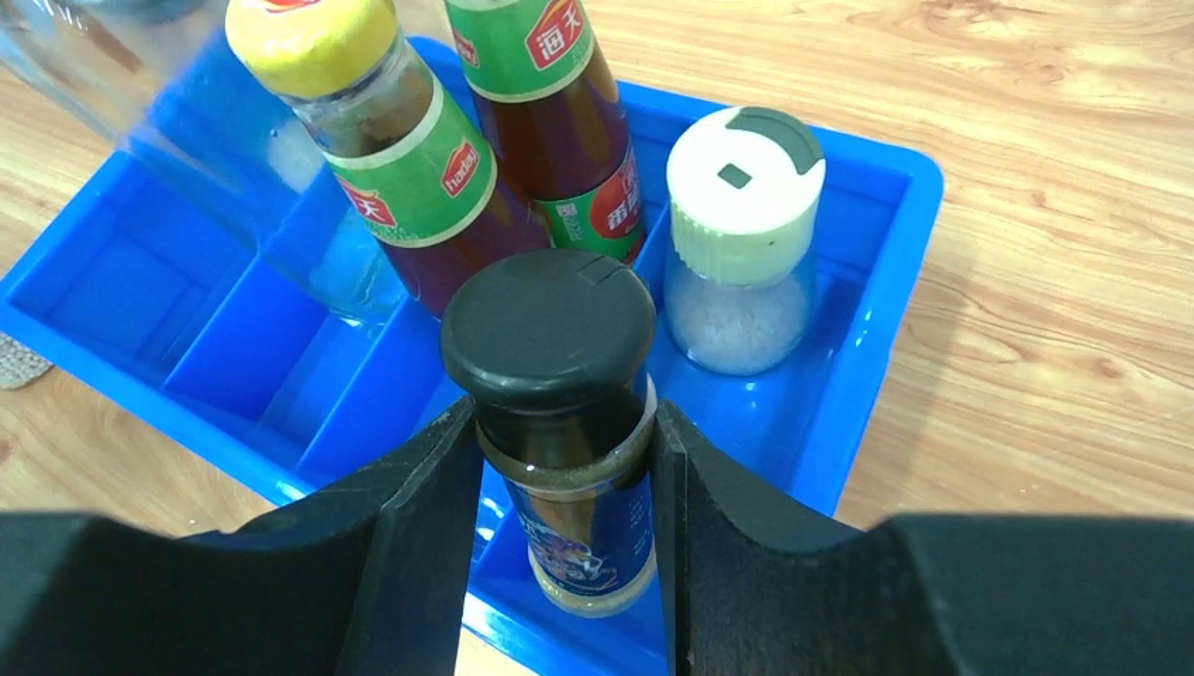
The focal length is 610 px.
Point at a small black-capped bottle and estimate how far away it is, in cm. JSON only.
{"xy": [549, 320], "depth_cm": 10.9}
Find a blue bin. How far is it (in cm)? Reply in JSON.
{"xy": [147, 302], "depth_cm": 31.3}
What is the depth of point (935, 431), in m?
0.247
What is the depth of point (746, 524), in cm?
7.5
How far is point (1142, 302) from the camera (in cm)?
25.1
